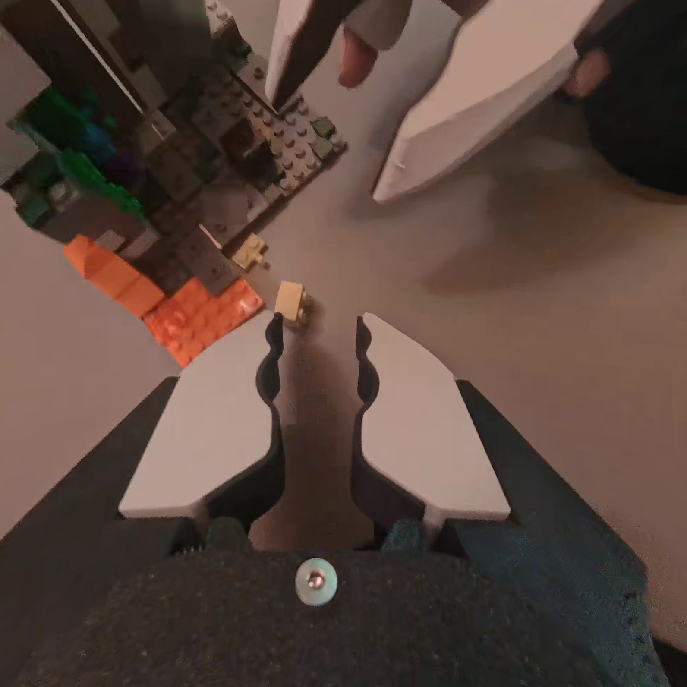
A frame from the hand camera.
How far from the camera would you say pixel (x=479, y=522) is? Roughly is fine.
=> 6 cm.
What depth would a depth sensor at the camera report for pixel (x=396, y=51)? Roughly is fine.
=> Its depth is about 17 cm.
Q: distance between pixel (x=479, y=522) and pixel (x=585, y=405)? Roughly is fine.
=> Around 11 cm, point to point.
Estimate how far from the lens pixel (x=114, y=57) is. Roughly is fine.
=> Around 14 cm.
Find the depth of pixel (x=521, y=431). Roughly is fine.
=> Approximately 15 cm.
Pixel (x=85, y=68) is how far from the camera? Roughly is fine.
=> Around 13 cm.
